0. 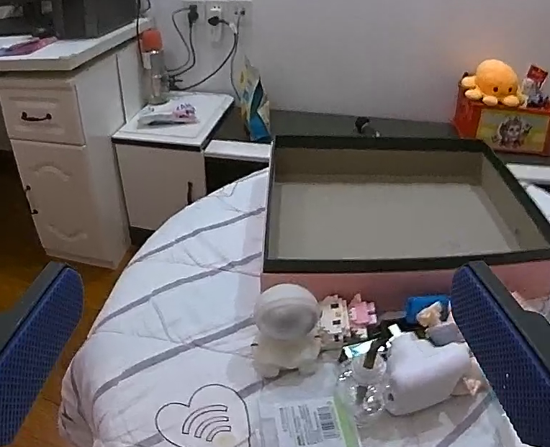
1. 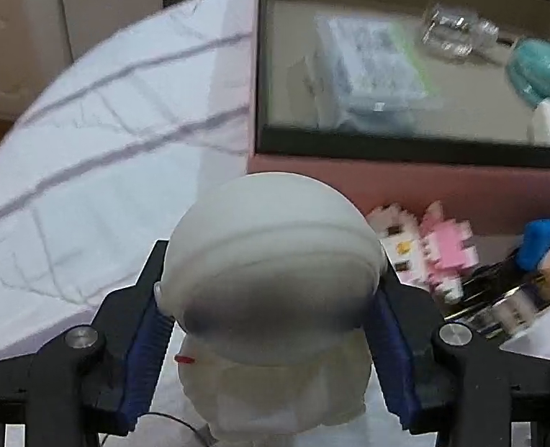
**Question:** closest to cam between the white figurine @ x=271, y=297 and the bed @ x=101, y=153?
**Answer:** the white figurine

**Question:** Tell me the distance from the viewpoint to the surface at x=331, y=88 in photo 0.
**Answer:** roughly 147 centimeters

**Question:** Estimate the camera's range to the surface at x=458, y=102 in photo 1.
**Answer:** roughly 26 centimeters

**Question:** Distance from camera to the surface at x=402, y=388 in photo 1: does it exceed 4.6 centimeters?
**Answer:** yes

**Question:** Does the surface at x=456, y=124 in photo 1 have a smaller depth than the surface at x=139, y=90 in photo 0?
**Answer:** yes

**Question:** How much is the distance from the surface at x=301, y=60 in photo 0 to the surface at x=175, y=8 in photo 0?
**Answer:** roughly 48 centimeters

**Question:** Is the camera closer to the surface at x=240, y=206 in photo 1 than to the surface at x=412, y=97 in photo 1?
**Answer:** yes

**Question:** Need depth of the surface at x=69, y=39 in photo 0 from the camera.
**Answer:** roughly 116 centimeters

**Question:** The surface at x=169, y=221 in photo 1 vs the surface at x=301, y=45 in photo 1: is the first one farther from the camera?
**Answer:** no

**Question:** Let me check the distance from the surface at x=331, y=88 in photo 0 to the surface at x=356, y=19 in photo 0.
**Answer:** roughly 26 centimeters

